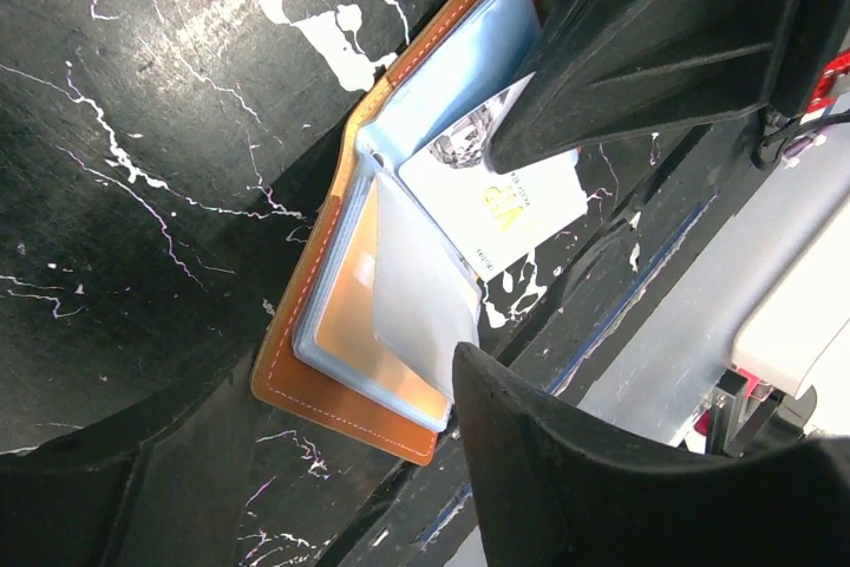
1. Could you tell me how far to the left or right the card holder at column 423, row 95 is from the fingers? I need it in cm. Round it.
right: 2 centimeters
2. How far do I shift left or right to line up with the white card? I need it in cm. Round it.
right: 6 centimeters
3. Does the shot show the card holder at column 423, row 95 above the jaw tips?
yes
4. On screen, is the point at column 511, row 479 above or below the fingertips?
below
